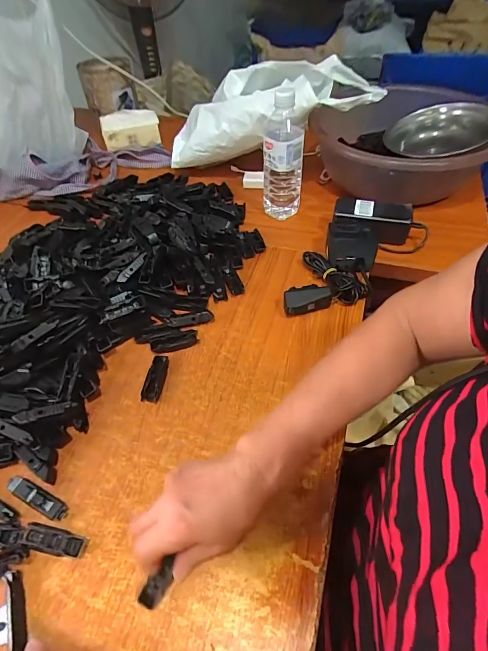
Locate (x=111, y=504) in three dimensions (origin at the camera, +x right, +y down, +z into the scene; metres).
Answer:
(-0.143, 0.192, 0.394)

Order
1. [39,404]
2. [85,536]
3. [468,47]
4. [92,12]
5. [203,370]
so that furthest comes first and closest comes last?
1. [468,47]
2. [92,12]
3. [203,370]
4. [39,404]
5. [85,536]

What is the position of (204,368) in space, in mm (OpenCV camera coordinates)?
(-55, 59, 499)

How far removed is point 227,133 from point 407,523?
67.6 centimetres

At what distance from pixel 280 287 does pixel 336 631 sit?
0.43 metres

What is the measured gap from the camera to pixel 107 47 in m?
1.35

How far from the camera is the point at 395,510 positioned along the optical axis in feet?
0.86

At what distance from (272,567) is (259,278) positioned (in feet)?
1.29

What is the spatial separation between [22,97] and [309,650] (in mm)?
934

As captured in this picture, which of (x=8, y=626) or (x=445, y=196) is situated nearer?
(x=8, y=626)

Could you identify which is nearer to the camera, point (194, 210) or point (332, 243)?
point (332, 243)

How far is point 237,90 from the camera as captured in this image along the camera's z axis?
0.74 meters

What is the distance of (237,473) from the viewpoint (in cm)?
32.3

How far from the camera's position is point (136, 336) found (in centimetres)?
52.9

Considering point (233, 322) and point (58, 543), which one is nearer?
point (58, 543)

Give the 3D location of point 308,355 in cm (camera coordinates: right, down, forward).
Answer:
(8.9, 4.2, 50.3)

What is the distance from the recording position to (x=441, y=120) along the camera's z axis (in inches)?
29.18

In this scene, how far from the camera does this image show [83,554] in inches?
14.40

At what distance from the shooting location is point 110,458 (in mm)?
424

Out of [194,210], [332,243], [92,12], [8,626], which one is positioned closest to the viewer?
[8,626]

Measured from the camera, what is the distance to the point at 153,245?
0.60m

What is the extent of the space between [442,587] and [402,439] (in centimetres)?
9.3

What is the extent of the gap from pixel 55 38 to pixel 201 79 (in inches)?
22.75
